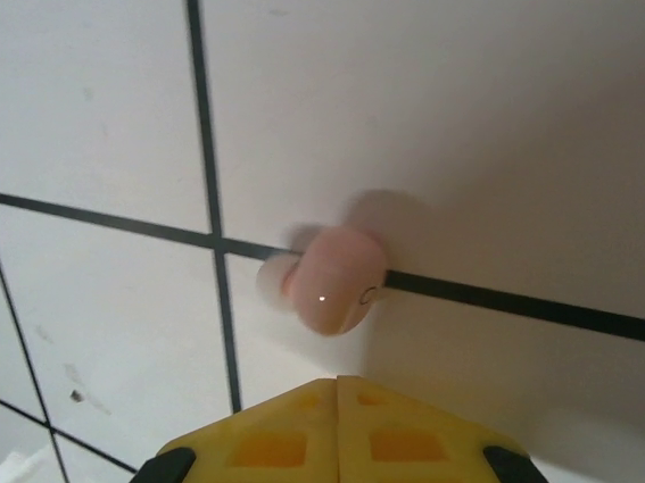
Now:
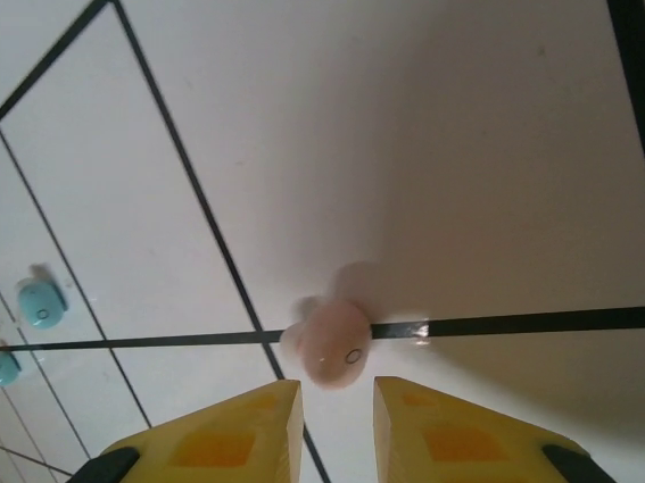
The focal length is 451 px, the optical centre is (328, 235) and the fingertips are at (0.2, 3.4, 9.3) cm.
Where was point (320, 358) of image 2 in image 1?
[319, 297]
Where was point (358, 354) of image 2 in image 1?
[372, 294]
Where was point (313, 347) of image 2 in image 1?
[311, 280]
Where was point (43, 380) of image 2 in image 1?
out of view
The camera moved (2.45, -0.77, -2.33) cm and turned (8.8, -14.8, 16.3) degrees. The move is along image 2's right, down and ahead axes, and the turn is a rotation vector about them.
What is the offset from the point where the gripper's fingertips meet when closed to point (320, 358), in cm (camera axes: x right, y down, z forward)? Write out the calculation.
Same point in image 1: (319, 297)
Lens distortion: small
With the camera's turn undone = (319, 297) rotated by (-8.8, 14.8, -16.3) degrees = (468, 355)
Parallax in x = 468 - 320 = 148 px
Pixels from centre = 468 - 328 = 140 px
Depth = (focal length * move right - pixels from centre * move ahead) / parallax = (451 * 2.45 - 140 * (-2.33)) / 148 = (1104.95 - (-326.2)) / 148 = 1431.15 / 148 = 9.7 cm
Right of the camera = (x - centre x) * depth / focal length = (320 - 328) * 9.7 / 451 = -0.2 cm
Down from the camera = (y - centre y) * depth / focal length = (358 - 235) * 9.7 / 451 = 2.6 cm
From the fingertips = (right, down, depth) - fingertips = (-0.2, 2.6, 9.7) - (0.2, 3.4, 9.3) = (-0.4, -0.8, 0.4) cm
If I closed now, would that point be between the fingertips? maybe
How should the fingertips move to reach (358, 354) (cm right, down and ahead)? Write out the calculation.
Same point in image 1: (372, 294)
Lens distortion: small
With the camera's turn undone = (372, 294) rotated by (-8.8, 14.8, -16.3) degrees = (525, 338)
Parallax in x = 525 - 358 = 167 px
Pixels from centre = 525 - 328 = 197 px
Depth = (focal length * move right - pixels from centre * move ahead) / parallax = (451 * 2.45 - 197 * (-2.33)) / 167 = (1104.95 - (-459.01)) / 167 = 1563.96 / 167 = 9.4 cm
Right of the camera = (x - centre x) * depth / focal length = (358 - 328) * 9.4 / 451 = 0.6 cm
Down from the camera = (y - centre y) * depth / focal length = (354 - 235) * 9.4 / 451 = 2.5 cm
From the fingertips = (right, down, depth) - fingertips = (0.6, 2.5, 9.4) - (0.2, 3.4, 9.3) = (0.4, -0.9, 0.1) cm
If I closed now, would that point be between the fingertips? yes
